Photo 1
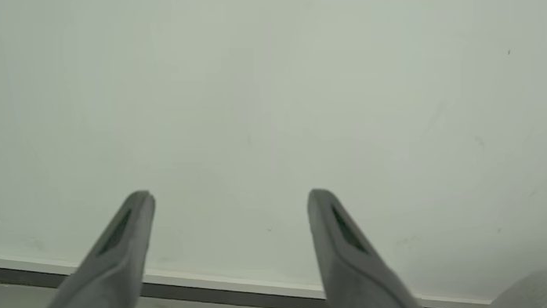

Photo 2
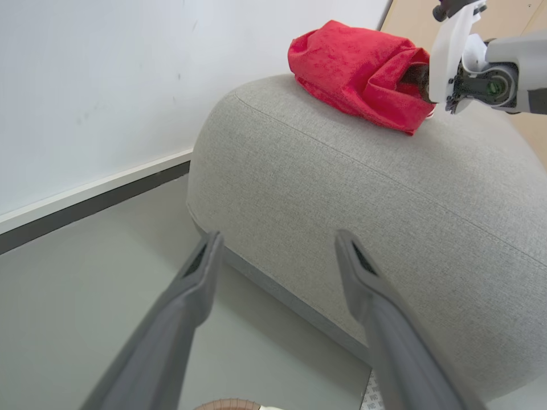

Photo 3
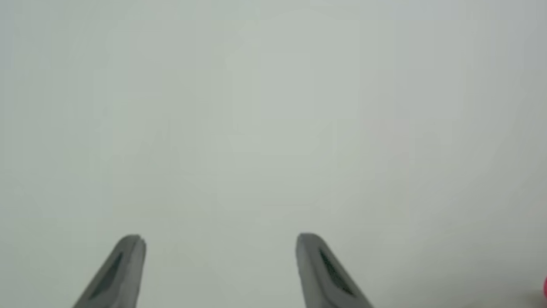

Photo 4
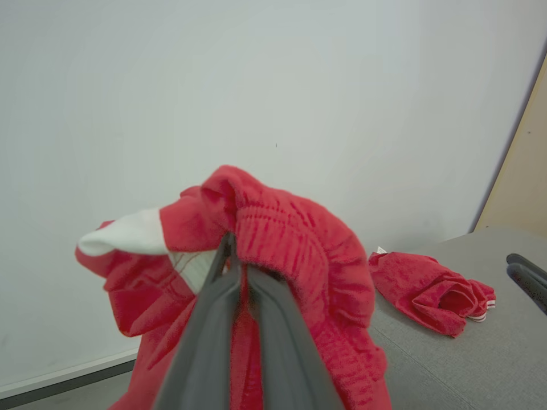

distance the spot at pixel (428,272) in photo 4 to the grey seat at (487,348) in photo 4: 149 millimeters
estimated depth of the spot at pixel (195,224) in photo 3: 643 millimeters
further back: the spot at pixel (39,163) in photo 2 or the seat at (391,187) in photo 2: The spot at pixel (39,163) in photo 2
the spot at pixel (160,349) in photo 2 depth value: 61 millimeters
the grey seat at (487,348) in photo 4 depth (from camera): 485 millimeters
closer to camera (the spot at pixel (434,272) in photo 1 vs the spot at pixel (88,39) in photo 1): The spot at pixel (88,39) in photo 1
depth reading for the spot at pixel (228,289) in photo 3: 701 millimeters
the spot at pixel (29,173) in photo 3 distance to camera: 524 millimeters
